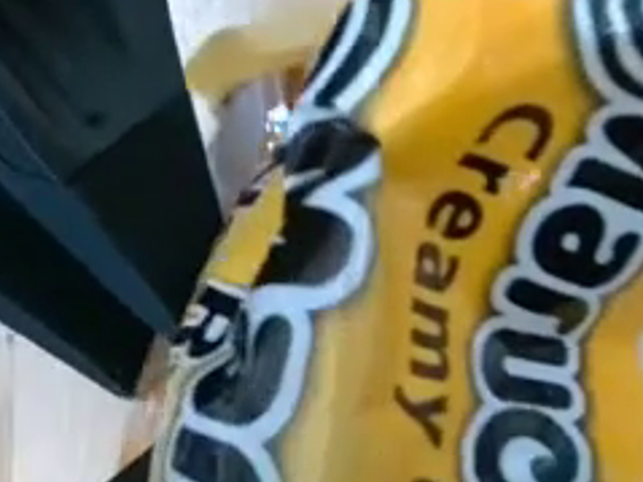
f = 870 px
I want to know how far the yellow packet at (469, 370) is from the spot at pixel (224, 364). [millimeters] 19 millimeters.
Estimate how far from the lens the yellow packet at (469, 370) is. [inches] 2.7 inches.
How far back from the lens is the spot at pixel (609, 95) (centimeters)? 7.1 centimeters.
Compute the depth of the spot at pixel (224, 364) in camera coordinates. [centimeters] 6.8 centimeters.
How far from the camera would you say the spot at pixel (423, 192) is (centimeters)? 7.0 centimeters.
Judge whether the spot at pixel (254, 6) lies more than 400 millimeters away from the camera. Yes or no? No.
